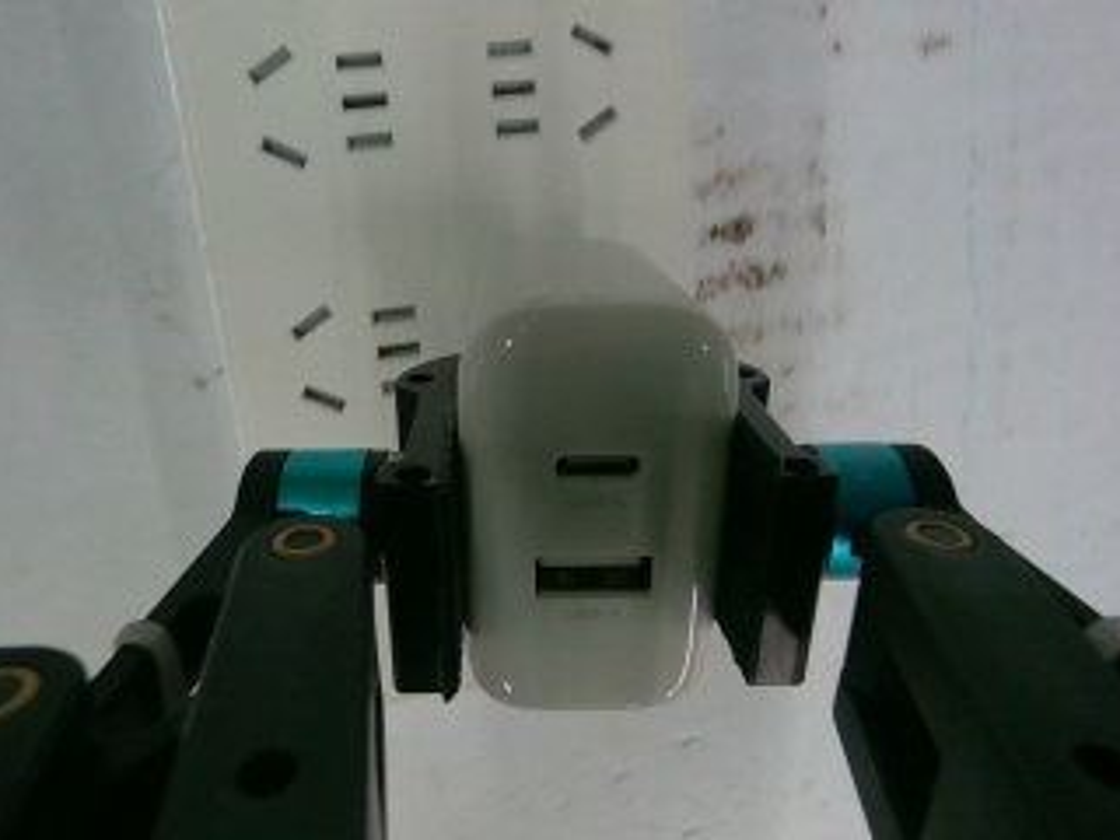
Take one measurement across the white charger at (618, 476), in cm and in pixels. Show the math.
Actual span ≈ 3.1 cm
Edge pixels: (467, 476), (726, 476)
Span in the image = 726 - 467 = 259 px
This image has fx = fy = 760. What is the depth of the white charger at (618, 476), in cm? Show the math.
Distance from the camera = focal length * actual span / span in the image = 760 * 3.1 / 259 = 9.1 cm
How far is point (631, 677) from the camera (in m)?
0.10
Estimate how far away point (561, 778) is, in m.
0.19
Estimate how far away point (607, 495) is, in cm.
8.9
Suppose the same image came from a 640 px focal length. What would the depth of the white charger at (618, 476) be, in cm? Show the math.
Distance from the camera = focal length * actual span / span in the image = 640 * 3.1 / 259 = 7.7 cm
